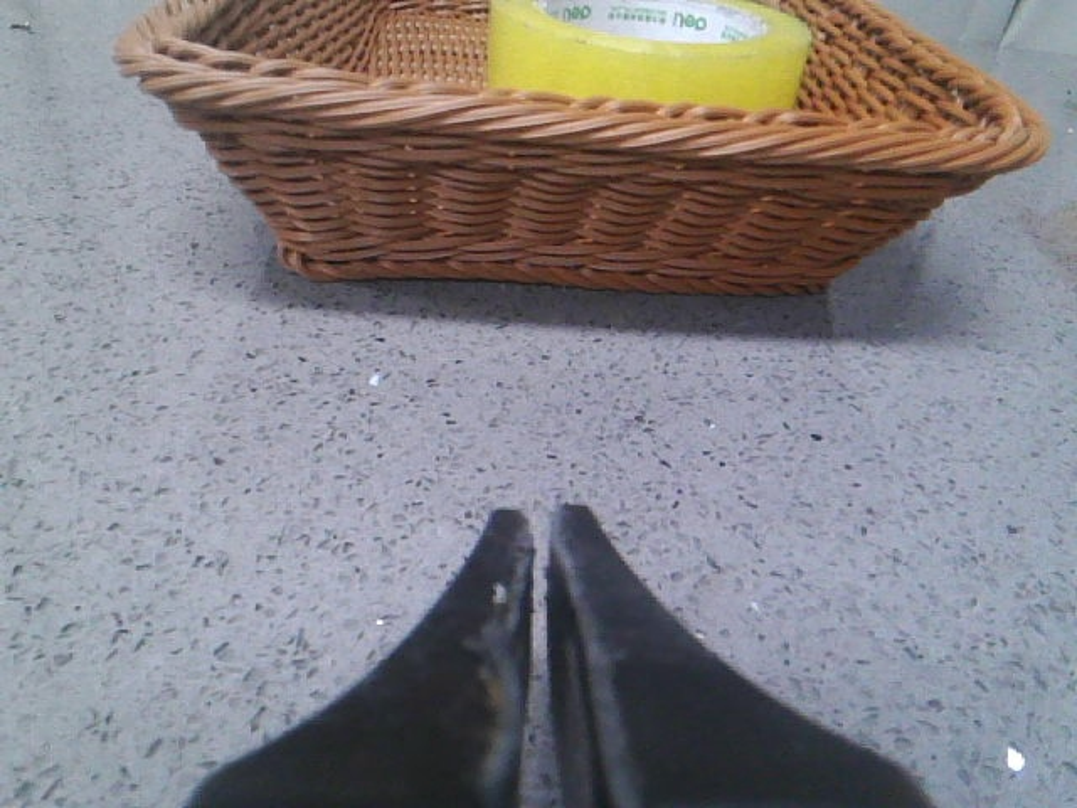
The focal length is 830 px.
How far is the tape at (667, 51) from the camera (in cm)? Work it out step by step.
True span: about 10.4 cm
Opposite edges: (488, 40), (804, 57)
Span in the image = sqrt((804 - 488)^2 + (57 - 40)^2) = 316 px
Depth = focal length * true span / span in the image = 830 * 10.4 / 316 = 27.3 cm
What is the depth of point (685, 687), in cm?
6.8
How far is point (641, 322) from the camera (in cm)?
24.9
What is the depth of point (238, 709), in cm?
13.9
